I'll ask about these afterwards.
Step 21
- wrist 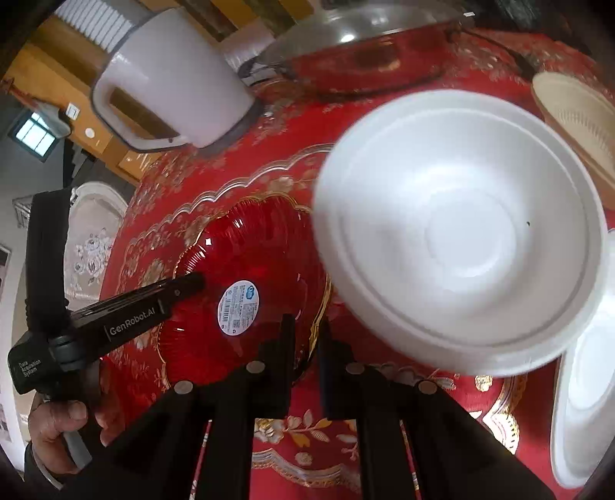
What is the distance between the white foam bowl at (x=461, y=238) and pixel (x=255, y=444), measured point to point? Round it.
20 cm.
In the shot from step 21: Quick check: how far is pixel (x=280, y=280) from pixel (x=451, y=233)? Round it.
11 cm.
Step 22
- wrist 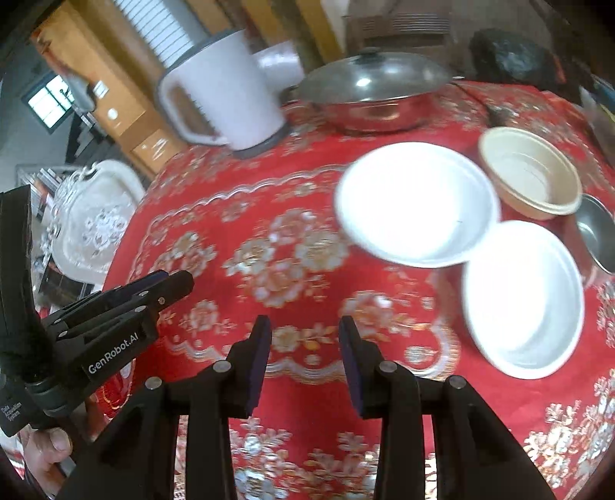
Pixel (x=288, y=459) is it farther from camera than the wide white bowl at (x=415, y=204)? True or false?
False.
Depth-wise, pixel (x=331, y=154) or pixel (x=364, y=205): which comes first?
Pixel (x=364, y=205).
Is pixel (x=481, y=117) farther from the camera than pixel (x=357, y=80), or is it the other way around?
Pixel (x=357, y=80).
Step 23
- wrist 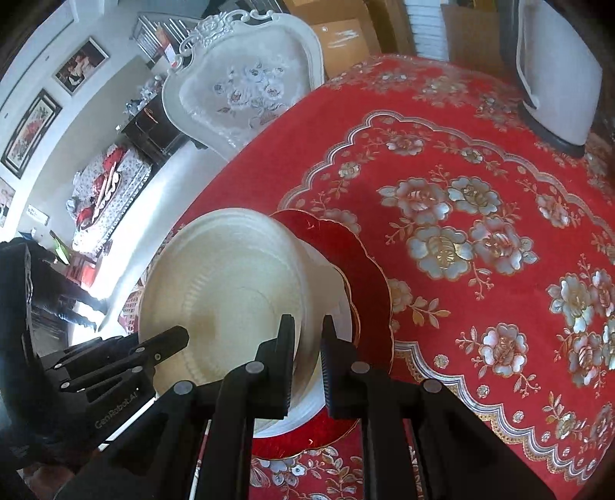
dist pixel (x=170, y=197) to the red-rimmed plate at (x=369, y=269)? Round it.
229 cm.
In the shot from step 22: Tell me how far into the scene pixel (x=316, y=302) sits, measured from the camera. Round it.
23 cm.
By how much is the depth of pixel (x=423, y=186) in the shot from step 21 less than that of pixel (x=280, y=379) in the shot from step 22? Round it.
8 cm.
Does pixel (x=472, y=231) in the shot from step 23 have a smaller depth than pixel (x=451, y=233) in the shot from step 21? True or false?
False.
